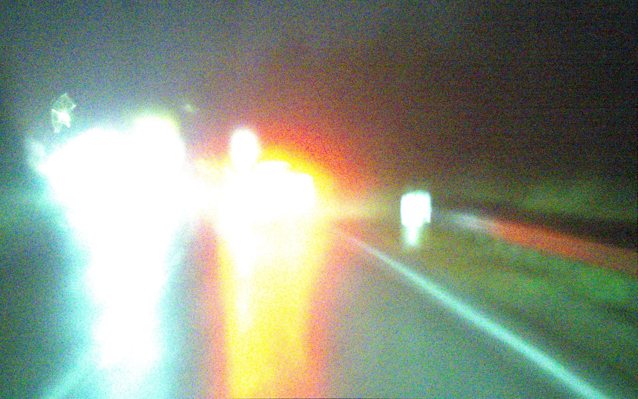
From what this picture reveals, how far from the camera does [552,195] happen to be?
2995 cm

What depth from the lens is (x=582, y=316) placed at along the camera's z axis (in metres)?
13.0

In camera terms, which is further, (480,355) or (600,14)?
(600,14)

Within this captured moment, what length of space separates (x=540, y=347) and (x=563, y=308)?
429 cm

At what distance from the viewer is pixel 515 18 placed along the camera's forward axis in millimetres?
32833

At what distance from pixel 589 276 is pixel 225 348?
912 cm

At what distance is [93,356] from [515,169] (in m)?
28.5

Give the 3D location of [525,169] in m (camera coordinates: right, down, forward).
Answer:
(6.72, -0.82, 36.74)

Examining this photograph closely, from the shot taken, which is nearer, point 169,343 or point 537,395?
point 537,395

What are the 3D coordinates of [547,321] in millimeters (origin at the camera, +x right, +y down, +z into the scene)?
(2567, 1393, 12692)

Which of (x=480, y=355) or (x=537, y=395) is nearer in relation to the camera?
(x=537, y=395)

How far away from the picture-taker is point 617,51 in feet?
87.0

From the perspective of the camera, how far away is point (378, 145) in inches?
2185

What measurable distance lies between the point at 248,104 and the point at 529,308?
213 ft

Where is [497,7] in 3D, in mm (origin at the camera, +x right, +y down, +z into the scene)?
(5163, -5338, 32564)

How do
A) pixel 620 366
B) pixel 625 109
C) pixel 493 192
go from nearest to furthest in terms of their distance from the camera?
1. pixel 620 366
2. pixel 625 109
3. pixel 493 192

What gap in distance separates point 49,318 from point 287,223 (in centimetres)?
1625

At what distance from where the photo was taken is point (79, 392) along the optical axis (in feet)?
26.9

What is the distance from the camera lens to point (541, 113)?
35.4 metres

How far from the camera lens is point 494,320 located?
12188 millimetres

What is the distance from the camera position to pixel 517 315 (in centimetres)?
1273

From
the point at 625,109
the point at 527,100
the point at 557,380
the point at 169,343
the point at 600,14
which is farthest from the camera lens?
the point at 527,100

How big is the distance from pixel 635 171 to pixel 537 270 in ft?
30.6
